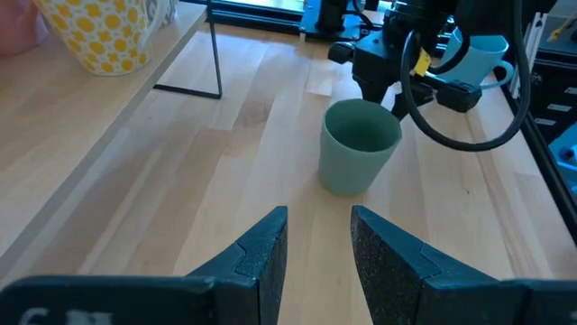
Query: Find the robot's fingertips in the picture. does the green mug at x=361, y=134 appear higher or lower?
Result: Higher.
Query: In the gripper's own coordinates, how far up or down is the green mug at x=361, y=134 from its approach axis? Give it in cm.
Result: Down 3.6 centimeters.
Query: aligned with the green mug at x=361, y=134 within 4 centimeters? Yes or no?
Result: No.
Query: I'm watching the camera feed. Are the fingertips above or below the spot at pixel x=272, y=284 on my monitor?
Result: Above.
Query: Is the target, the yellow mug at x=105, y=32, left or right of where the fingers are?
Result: Left.
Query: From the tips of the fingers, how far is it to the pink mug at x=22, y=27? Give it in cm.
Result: 34.2 centimeters.
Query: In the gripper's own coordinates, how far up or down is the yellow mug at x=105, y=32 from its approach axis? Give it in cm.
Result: Up 7.8 centimeters.
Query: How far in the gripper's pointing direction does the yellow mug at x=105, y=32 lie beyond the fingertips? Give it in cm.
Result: 16.3 centimeters.
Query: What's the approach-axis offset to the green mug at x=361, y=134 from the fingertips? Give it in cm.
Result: 27.5 centimeters.
